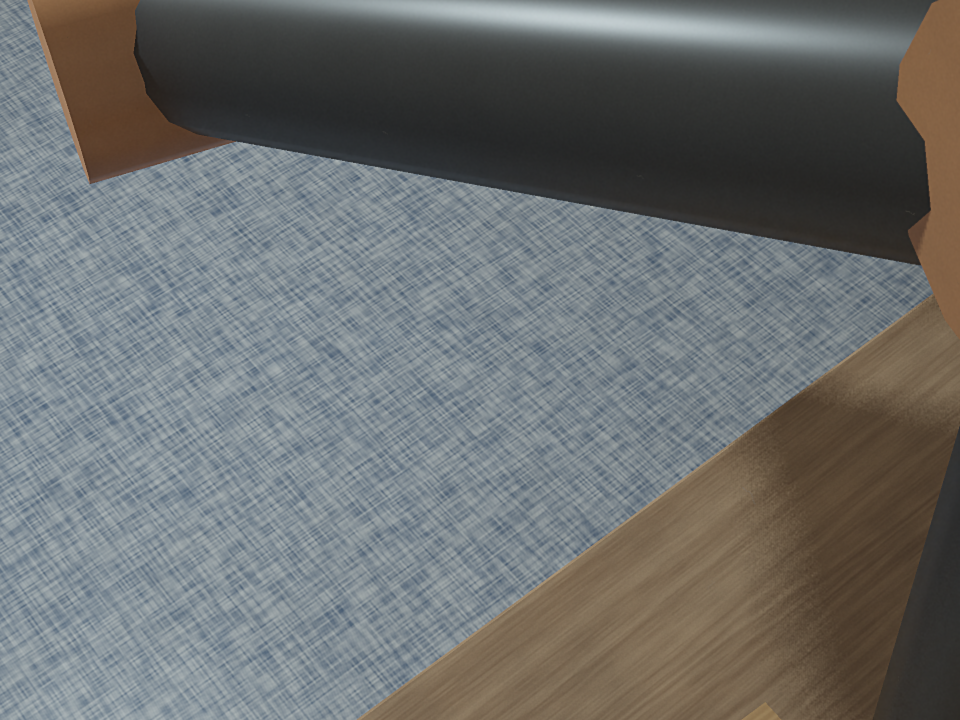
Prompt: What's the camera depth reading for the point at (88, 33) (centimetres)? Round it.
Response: Close to 51 cm.

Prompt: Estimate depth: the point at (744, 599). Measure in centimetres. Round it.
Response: 70 cm.

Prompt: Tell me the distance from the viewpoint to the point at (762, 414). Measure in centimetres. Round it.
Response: About 173 cm from the camera.

